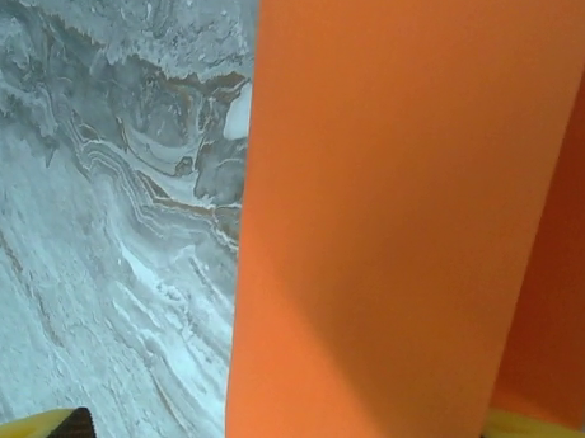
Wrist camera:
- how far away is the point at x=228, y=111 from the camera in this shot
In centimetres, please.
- 15.5 centimetres
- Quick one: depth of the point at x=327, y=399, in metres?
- 0.115 metres
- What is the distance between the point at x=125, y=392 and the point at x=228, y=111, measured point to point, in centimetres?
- 12.9 centimetres
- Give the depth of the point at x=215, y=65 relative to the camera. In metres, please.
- 0.157 metres
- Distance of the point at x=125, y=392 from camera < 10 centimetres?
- no
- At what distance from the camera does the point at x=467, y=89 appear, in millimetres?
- 89 millimetres
